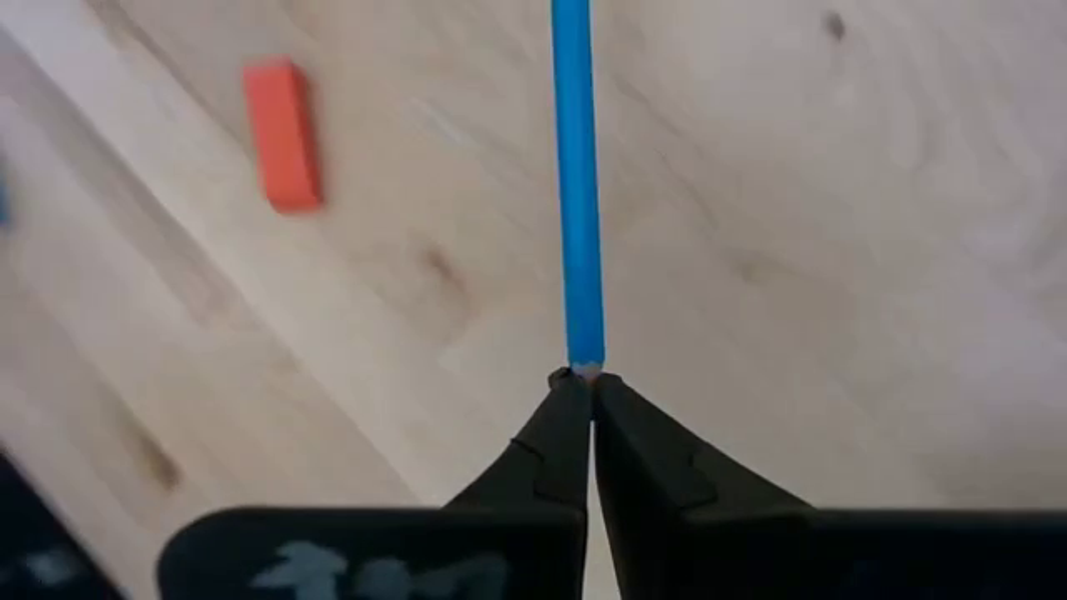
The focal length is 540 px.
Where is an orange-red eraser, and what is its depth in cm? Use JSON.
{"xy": [275, 82], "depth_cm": 18.0}
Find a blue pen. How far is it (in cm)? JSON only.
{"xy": [572, 47], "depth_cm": 10.0}
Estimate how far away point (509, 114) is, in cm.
16.5
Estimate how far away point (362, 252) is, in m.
0.192
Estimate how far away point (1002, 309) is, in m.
0.134
